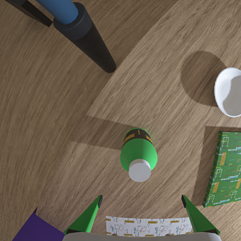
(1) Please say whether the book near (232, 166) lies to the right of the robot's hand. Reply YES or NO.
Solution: YES.
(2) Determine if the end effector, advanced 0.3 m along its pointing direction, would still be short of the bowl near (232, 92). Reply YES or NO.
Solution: NO.
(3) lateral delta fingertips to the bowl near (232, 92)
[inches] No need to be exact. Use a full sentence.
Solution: Compared with the fingertips, the bowl near (232, 92) sits off to the side by 9 in right.
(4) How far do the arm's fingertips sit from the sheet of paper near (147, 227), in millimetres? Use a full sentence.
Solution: The sheet of paper near (147, 227) lies roughly 364 mm from the fingertips.
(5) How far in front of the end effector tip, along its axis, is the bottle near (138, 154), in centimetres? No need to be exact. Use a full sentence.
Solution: For the fingertips to be even with the bottle near (138, 154), the arm must advance 8 cm.
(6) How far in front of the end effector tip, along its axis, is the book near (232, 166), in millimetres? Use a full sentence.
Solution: The forward distance from the fingertips along the gripper's axis to the book near (232, 166) is 203 mm.
